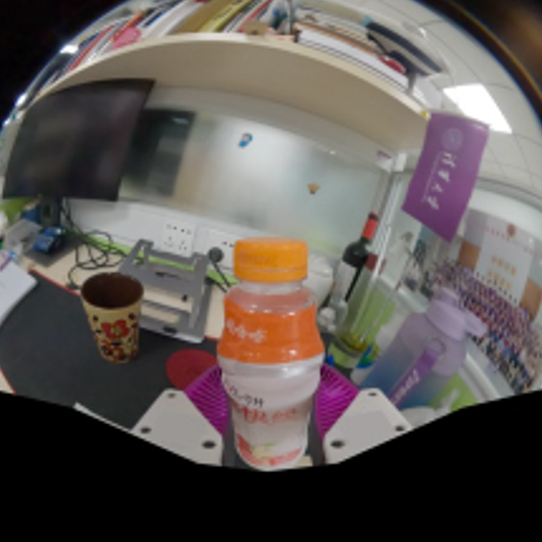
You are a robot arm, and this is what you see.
Is there a small plastic bottle in this image? (yes/no)
=> Yes.
Less than 90 centimetres from the camera: is that where the surface at (x=190, y=313) is? (yes/no)
=> Yes.
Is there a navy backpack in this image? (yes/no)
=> No.
Depth check: is the surface at (x=397, y=107) in front of the patterned paper cup from the camera's point of view? (yes/no)
=> No.
Tell me the distance between the camera and the surface at (x=308, y=374). Roughly is fine.
=> From the viewpoint of this photo, the surface at (x=308, y=374) is 9 centimetres away.
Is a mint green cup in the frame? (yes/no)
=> No.
